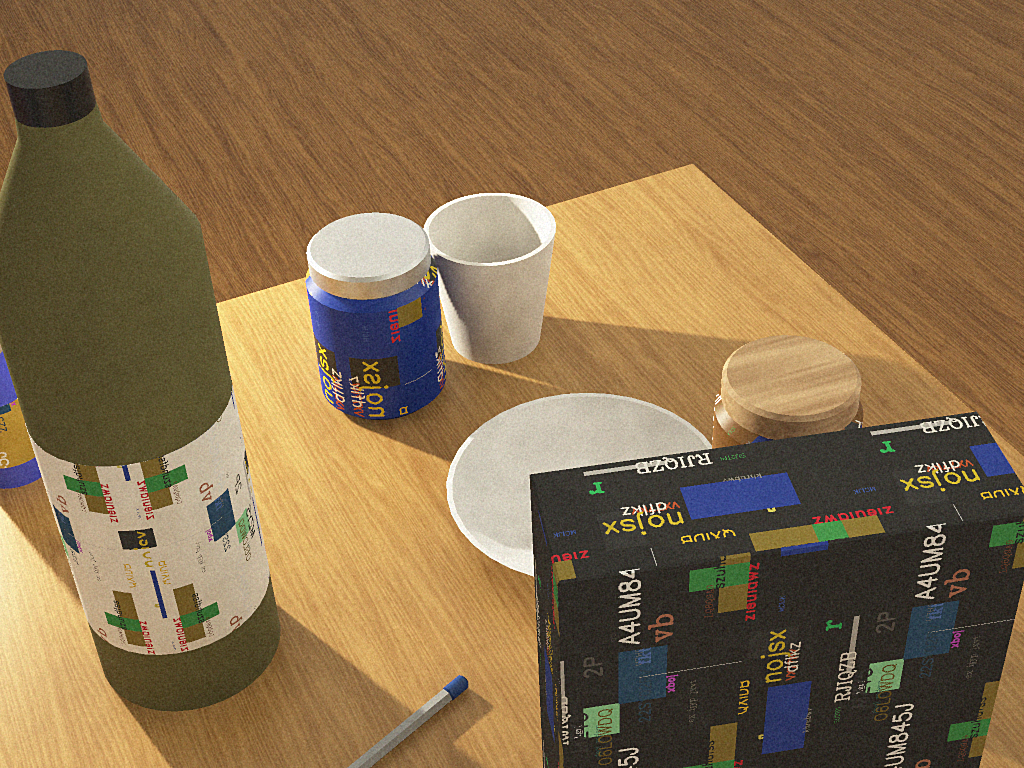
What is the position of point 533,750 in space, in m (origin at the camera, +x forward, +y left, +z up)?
(0.700, -0.010, -0.166)

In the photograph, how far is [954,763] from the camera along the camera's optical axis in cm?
59.7

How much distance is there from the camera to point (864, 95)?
2.859 m

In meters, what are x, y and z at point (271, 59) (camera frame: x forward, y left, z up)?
(3.070, 0.478, 0.645)

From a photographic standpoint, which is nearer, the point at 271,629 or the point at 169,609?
the point at 169,609

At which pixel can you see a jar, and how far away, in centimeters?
[376, 315], 83.2 centimeters

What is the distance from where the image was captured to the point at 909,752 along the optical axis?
1.929 ft

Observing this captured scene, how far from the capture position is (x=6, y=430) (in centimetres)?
82.9

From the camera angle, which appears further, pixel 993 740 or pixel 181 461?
pixel 993 740

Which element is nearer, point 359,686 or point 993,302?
point 359,686

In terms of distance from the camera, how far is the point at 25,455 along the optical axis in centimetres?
84.5

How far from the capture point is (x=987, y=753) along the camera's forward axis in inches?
27.12

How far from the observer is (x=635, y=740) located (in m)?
0.556

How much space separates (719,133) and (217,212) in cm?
90.0

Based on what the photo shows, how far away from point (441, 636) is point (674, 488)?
10.16 inches

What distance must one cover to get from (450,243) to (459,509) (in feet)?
0.652

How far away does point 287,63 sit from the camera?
3.054m

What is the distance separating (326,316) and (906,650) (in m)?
0.402
